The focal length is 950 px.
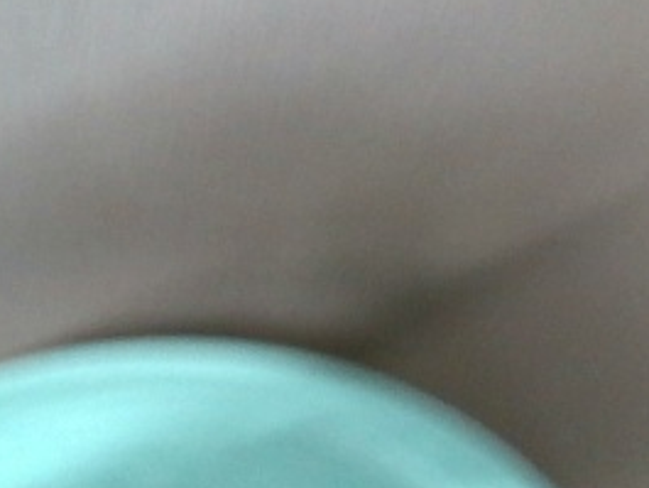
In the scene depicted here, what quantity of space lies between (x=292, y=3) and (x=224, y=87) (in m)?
0.021

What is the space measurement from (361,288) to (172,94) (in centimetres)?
5.5

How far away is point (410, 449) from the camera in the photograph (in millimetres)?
189

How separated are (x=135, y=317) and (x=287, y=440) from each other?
4.0 cm

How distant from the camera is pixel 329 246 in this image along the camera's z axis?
0.197 m

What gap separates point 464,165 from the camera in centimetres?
19.5

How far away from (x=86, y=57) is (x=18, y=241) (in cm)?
3.9

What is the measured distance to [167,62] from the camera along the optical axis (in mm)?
188

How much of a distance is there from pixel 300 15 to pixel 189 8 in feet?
0.070

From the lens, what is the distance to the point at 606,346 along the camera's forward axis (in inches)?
8.06

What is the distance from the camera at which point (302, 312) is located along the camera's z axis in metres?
0.199

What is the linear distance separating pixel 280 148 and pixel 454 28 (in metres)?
0.042

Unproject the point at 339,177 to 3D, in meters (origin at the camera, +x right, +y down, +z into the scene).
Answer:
(0.003, -0.014, 0.194)

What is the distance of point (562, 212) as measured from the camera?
198 millimetres

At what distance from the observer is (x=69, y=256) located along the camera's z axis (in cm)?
19.4

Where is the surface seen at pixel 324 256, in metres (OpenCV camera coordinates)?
(0.000, 0.003, 0.197)

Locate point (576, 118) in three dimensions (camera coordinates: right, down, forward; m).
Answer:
(0.052, -0.026, 0.194)

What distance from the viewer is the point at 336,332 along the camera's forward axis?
201 millimetres
